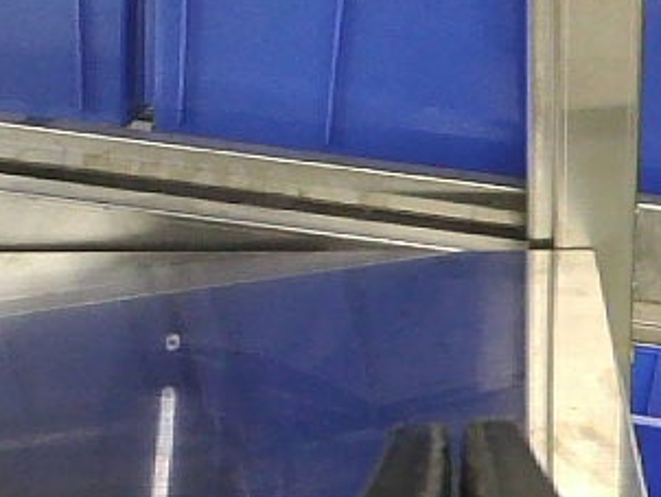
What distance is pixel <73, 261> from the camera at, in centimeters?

65.9 cm

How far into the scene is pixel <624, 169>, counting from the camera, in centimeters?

60.1 cm

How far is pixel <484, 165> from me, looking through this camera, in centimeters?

71.6 cm

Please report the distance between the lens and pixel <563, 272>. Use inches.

23.4 in

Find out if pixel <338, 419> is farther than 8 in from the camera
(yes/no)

yes

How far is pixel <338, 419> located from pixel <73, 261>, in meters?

0.251 m

